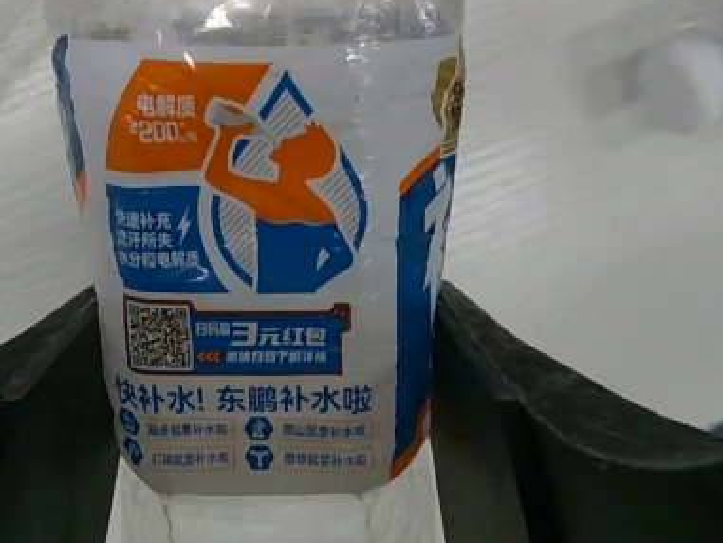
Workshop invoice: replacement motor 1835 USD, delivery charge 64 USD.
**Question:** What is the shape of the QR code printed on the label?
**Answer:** Square

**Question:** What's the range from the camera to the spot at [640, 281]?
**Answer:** The spot at [640, 281] sits about 11.6 inches away.

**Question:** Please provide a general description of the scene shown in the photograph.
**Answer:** A clear plastic bottle with a white, blue and orange label printed in Chinese is held between two dark gripper fingers. The label bears a picture of a person drinking and a QR code. Behind it is a pale surface, with a blurred white object towards the upper right.

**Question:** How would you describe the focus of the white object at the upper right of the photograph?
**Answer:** It is blurred.

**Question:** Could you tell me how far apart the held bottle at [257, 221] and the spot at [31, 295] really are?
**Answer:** Somewhere around 6.3 inches.

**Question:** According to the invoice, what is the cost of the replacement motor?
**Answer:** 1835 USD

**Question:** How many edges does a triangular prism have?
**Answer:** A triangular prism has nine edges.

